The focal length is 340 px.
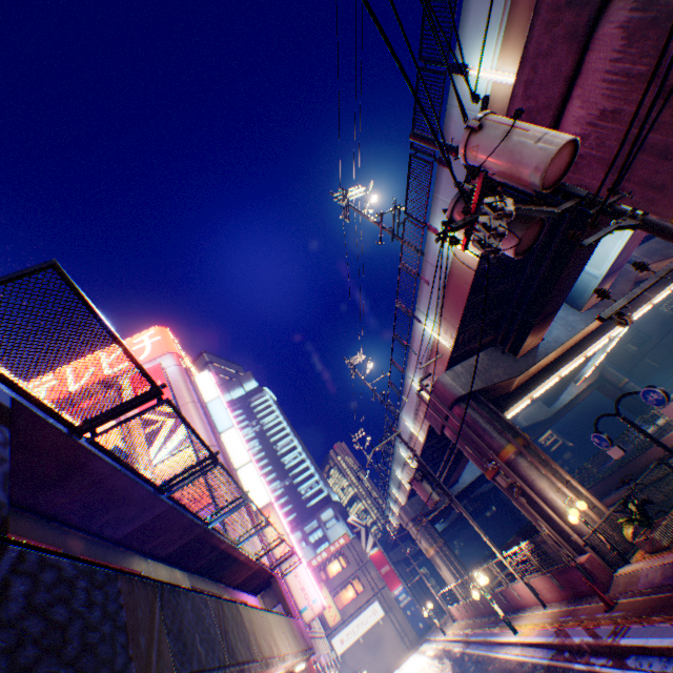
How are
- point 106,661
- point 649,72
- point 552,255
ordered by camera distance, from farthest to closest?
point 552,255 → point 649,72 → point 106,661

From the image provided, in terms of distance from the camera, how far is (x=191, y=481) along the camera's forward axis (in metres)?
6.73

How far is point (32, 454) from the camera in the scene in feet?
14.5

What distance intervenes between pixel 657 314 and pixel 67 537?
199 ft

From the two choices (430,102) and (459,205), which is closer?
(430,102)

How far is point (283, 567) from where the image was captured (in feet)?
67.9

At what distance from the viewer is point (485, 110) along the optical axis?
612cm

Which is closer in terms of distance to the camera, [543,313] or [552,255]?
[552,255]

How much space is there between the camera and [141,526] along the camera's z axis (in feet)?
22.4

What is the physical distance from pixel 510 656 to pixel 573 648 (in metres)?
4.85

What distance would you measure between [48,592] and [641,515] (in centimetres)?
1461

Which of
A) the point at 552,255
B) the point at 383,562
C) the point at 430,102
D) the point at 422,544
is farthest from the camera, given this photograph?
the point at 383,562

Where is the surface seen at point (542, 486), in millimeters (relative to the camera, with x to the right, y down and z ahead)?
(8396, 6120, 13742)

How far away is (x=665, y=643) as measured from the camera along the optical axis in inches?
272

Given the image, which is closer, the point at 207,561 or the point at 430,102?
the point at 430,102

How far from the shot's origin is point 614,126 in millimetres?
6629

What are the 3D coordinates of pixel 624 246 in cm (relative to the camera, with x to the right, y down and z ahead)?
(1359, -425, 1590)

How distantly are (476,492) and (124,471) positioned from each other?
6376cm

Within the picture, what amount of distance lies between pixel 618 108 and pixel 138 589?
1099cm

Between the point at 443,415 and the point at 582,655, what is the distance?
9.51m

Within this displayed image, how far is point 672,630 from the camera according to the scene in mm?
7059

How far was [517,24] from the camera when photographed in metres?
7.85

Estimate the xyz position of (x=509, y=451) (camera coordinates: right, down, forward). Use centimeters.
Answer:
(751, 500, 1460)
